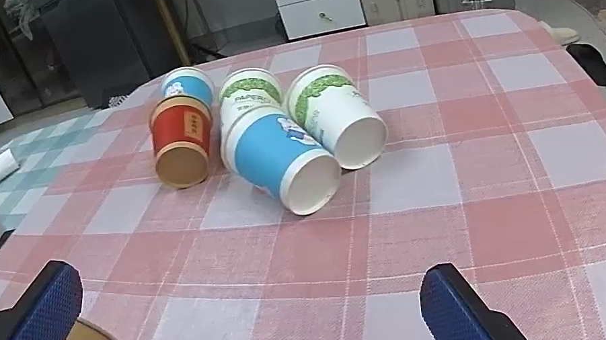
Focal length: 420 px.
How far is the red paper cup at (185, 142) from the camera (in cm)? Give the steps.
True size ~ 5.9 cm
Endpoints: (153, 142), (210, 142)
Size in pixels = 210 - 153 = 57 px
Distance from the camera = focal length * true size / size in pixels = 420 * 5.9 / 57 = 43.5 cm
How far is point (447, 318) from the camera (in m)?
0.090
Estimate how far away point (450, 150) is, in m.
0.329
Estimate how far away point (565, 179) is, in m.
0.251
